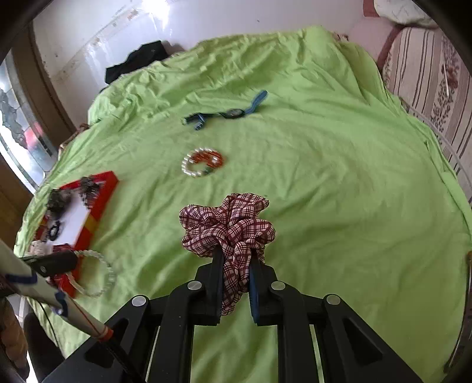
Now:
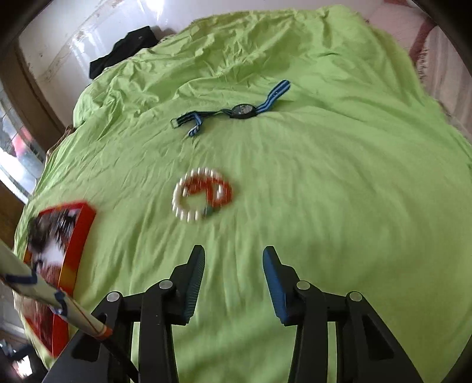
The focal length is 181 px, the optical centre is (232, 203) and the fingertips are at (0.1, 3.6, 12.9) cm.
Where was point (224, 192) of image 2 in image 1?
[218, 160]
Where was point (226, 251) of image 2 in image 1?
[217, 189]
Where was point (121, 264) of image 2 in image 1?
[140, 207]
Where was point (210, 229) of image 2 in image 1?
[208, 179]
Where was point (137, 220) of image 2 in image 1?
[155, 181]
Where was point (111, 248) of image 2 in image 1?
[133, 199]
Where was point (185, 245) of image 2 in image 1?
[190, 189]
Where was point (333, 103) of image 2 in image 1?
[300, 105]
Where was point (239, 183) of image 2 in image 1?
[228, 155]
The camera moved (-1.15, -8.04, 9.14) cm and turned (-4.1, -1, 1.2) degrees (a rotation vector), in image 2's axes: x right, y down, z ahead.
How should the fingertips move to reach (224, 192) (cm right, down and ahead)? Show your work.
Same point in image 1: (218, 160)
Lens distortion: small
Corrected for the turn = (218, 160) rotated by (4.1, 1, -1.2) degrees = (220, 146)
Disparity in y = 146 - 192 = -46 px
Pixels from centre = 146 - 203 = -57 px
Depth = (focal length × move down - pixels from centre × move ahead) / disparity = (181 × (-8.04) - (-57) × 9.14) / (-46) = (-1455.24 - (-520.98)) / (-46) = -934.26 / (-46) = 20.3 cm
Right of the camera = (x - centre x) × depth / focal length = (224 - 232) × 20.3 / 181 = -0.9 cm
Down from the camera = (y - centre y) × depth / focal length = (192 - 203) × 20.3 / 181 = -1.2 cm
Offset = (right, down, depth) - fingertips = (-0.9, -1.2, 20.3) - (0.1, 3.6, 12.9) = (-1.0, -4.8, 7.4) cm
Would the fingertips close on that exact spot? no
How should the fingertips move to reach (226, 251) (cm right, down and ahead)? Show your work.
Same point in image 1: (217, 189)
Lens distortion: small
Corrected for the turn = (217, 189) rotated by (4.1, 1, -1.2) degrees = (220, 176)
Disparity in y = 176 - 251 = -75 px
Pixels from centre = 176 - 203 = -27 px
Depth = (focal length × move down - pixels from centre × move ahead) / disparity = (181 × (-8.04) - (-27) × 9.14) / (-75) = (-1455.24 - (-246.78)) / (-75) = -1208.46 / (-75) = 16.1 cm
Right of the camera = (x - centre x) × depth / focal length = (226 - 232) × 16.1 / 181 = -0.5 cm
Down from the camera = (y - centre y) × depth / focal length = (251 - 203) × 16.1 / 181 = 4.3 cm
Offset = (right, down, depth) - fingertips = (-0.5, 4.3, 16.1) - (0.1, 3.6, 12.9) = (-0.6, 0.7, 3.2) cm
Would the fingertips close on that exact spot? no
